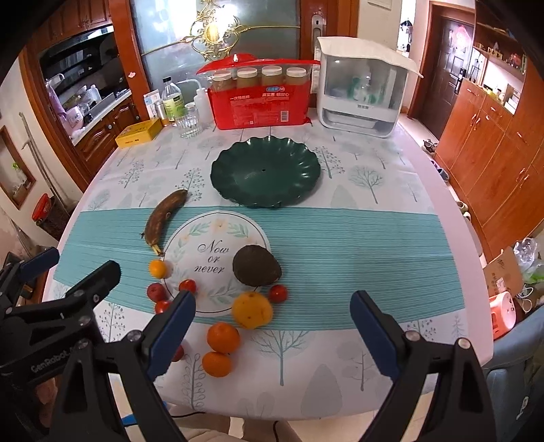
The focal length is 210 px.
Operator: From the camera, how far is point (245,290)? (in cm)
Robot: 31.2
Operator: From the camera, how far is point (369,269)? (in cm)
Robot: 32.1
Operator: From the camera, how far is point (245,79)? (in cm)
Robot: 43.4
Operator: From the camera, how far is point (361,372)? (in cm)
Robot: 23.2
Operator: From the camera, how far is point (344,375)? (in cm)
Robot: 23.4
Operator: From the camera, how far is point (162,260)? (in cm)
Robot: 34.2
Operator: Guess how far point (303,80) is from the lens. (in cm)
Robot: 44.3
